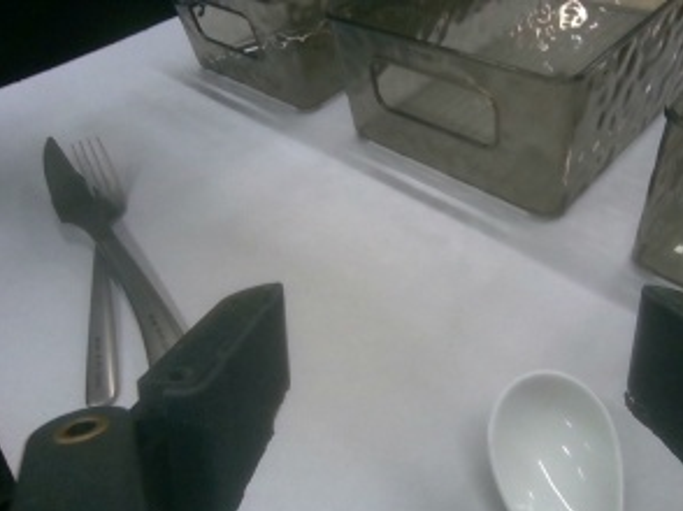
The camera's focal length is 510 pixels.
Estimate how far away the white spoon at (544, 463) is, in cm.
16.5
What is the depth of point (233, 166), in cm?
32.2
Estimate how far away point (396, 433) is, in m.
0.192
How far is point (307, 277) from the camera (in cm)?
25.1
